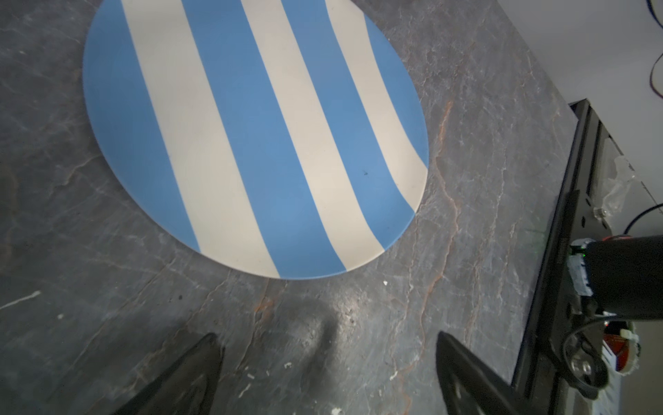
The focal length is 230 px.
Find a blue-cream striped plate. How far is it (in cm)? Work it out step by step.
Pixel: (256, 117)
Edges: (96, 139), (426, 139)
Size in pixels = 426 - 96 = 330 px
Actual size ≈ 20.6 cm
Depth = focal length * actual size / size in pixels = 230 * 20.6 / 330 = 14.4 cm
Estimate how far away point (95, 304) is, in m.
0.09
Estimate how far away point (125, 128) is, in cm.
11.2
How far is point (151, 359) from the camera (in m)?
0.10
